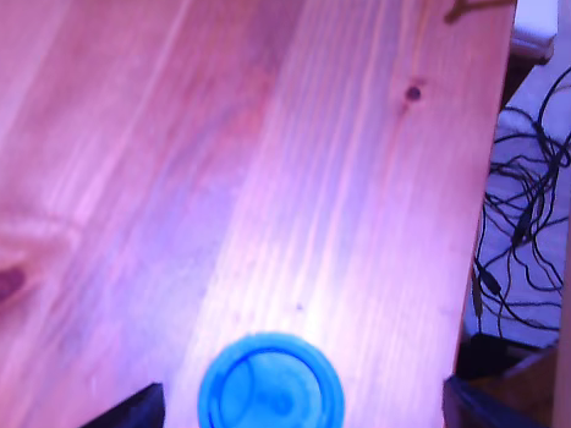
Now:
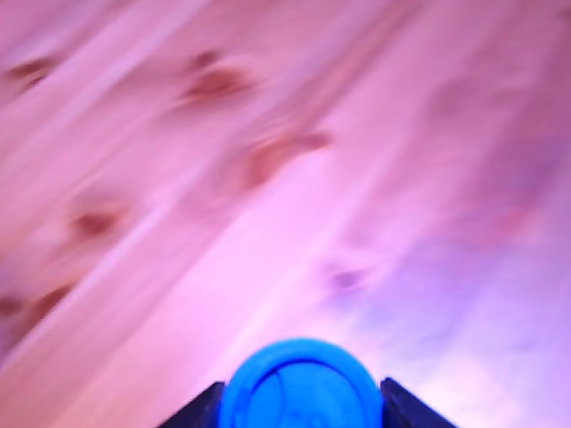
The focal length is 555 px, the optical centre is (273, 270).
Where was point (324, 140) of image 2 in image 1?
out of view
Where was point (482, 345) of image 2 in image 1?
[241, 324]
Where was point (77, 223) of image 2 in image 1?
out of view
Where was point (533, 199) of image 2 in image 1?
[270, 76]
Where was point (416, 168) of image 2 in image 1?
[88, 65]
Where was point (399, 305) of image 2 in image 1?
[103, 299]
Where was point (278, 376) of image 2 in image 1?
moved
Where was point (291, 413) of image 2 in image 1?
moved
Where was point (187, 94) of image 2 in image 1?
out of view
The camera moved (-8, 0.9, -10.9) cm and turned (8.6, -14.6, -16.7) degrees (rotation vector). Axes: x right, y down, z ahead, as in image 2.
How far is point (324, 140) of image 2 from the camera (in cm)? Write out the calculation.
In image 1: out of view, so can't triangulate
Depth by eye ≈ 35.2 cm
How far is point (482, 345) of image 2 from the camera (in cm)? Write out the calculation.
In image 1: (241, 324)
Lens distortion: small
Without the rotation = (241, 324) rotated by (-8.6, 14.6, 16.7) degrees = (356, 420)
Disparity in x = 356 − 482 = -126 px
Pixels from centre = 356 − 273 = 83 px
Depth = (focal length × move right − pixels from centre × move ahead) / disparity = (555 × (-8) − 83 × (-10.9)) / (-126) = (-4440 − (-904.7)) / (-126) = -3535.3 / (-126) = 28.1 cm
